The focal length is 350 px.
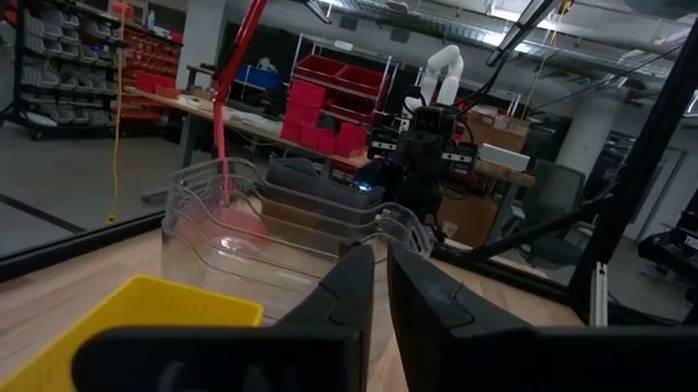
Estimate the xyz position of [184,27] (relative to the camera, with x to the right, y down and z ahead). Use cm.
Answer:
(-210.2, -217.1, 441.7)

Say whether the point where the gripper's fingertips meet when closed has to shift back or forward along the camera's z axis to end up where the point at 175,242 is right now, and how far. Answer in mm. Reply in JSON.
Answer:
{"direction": "forward", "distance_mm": 226}

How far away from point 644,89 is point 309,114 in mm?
4057

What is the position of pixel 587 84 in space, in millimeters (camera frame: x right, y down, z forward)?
(2781, -1360, 4122)

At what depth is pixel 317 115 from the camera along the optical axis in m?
2.208

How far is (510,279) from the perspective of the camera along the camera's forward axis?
742 millimetres

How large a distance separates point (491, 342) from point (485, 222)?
101.91 inches

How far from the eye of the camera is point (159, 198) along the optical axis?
2.666m

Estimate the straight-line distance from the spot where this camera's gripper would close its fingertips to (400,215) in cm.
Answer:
44.2

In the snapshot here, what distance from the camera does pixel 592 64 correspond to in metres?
4.024

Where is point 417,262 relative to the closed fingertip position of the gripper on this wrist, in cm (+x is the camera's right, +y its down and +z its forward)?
(0.6, -0.3, -2.2)

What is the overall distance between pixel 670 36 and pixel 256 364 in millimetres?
4827

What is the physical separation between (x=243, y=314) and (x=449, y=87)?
6.547 feet

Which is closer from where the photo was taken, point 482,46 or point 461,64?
point 461,64

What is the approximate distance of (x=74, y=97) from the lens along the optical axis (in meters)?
3.475

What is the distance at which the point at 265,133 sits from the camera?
224.3cm

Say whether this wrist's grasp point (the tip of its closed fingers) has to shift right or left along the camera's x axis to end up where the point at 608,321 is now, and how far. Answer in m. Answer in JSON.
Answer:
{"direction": "right", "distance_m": 0.479}

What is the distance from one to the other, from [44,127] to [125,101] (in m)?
0.768

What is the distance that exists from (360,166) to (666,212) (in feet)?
13.485

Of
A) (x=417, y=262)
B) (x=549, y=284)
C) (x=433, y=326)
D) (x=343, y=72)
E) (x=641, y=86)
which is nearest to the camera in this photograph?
(x=433, y=326)

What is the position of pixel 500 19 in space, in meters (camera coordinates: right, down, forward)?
(1.596, -1.942, 3.761)

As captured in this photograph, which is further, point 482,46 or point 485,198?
point 482,46

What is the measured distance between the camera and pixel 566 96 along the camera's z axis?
4.125 meters

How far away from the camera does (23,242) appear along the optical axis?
1741mm

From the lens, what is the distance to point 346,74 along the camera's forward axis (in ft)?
11.038

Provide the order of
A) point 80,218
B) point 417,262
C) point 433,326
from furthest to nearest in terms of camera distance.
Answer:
point 80,218, point 417,262, point 433,326

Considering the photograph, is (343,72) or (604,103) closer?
(343,72)
